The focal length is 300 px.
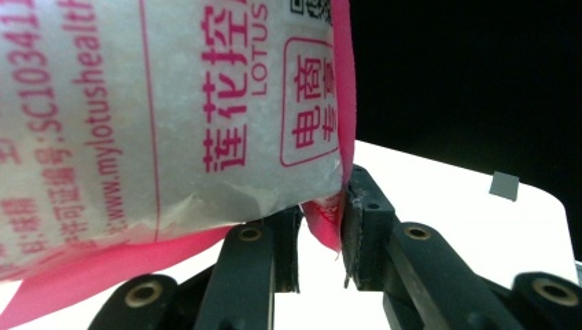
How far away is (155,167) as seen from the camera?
0.058 m

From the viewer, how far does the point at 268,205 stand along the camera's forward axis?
7.5 cm

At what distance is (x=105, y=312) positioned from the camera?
0.051 m

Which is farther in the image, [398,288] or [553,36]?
[553,36]

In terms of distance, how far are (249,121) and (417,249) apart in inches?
1.81

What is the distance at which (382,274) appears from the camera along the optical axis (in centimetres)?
7.9

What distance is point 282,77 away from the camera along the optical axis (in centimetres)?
6.2

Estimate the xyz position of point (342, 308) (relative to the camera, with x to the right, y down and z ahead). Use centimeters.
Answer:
(2.8, 7.9, 16.5)

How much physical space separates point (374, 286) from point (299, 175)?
0.038 meters

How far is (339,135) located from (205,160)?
3.7 centimetres

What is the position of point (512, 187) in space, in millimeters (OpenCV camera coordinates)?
(181, 18, 242)

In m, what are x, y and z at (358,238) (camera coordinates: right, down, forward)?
(0.017, 0.019, 0.077)

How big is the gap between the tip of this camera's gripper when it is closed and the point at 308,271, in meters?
0.094

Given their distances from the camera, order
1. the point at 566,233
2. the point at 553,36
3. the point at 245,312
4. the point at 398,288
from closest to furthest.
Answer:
the point at 245,312, the point at 398,288, the point at 566,233, the point at 553,36

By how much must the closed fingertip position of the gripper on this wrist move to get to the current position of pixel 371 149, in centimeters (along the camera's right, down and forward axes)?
(7.2, -2.4, 19.0)

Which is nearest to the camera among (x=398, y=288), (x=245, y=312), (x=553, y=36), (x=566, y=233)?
(x=245, y=312)

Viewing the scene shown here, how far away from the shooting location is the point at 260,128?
6.4cm

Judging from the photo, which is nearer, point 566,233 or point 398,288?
point 398,288

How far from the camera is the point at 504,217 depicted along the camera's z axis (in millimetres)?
218

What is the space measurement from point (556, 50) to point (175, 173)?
1.502ft

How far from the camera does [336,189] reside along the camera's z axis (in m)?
0.083

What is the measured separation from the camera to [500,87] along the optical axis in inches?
14.65

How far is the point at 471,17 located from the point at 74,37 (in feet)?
1.512

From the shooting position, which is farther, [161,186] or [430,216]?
[430,216]

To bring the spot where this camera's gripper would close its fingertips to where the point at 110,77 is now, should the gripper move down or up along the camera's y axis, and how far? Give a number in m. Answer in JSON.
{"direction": "up", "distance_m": 0.022}

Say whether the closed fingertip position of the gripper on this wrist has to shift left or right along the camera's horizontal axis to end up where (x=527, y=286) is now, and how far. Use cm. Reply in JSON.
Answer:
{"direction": "right", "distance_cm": 3.5}

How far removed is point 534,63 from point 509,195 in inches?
8.76
